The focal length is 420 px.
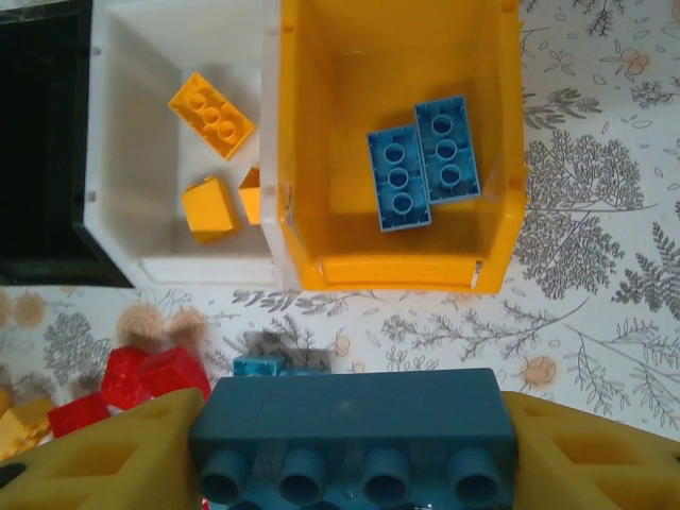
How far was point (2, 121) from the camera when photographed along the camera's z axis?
0.307m

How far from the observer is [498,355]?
10.61 inches

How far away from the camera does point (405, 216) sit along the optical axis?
0.262 metres

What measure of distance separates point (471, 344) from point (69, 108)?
14.39 inches

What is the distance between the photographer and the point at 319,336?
0.963 feet

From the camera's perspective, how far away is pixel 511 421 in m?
0.076

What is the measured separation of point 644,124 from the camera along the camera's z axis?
10.15 inches

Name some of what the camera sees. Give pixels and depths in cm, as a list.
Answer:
- blue lego (351, 415): 7.0 cm

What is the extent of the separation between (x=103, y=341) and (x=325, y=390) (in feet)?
1.042

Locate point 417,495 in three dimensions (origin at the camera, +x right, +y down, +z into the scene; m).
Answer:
(0.012, 0.041, 0.070)

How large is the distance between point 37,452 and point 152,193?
0.249 metres

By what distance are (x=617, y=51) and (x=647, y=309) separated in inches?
6.49

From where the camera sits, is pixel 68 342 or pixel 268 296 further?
pixel 68 342

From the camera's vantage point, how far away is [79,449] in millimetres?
70

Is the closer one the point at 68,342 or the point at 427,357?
the point at 427,357

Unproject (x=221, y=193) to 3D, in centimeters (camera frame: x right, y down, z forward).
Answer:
(-8.6, -4.3, 29.3)

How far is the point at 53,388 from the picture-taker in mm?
335

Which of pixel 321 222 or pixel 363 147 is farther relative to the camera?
pixel 363 147
